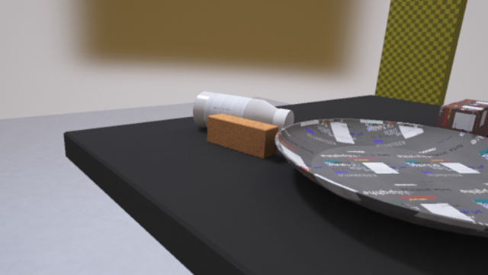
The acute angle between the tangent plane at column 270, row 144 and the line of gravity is 0 degrees.
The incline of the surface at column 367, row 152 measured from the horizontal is 0 degrees.
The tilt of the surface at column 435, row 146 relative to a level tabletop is 29 degrees.
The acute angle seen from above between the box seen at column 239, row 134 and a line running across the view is 38 degrees.
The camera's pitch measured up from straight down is 74 degrees.
